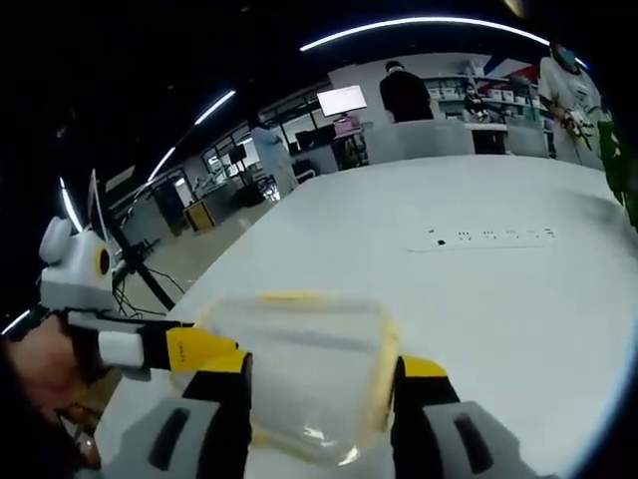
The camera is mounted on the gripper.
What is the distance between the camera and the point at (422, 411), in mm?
around 52 mm

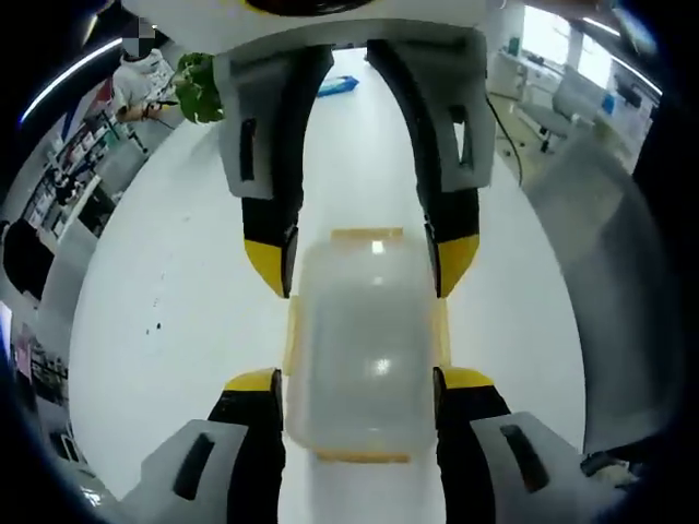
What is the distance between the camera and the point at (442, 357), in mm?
around 206 mm

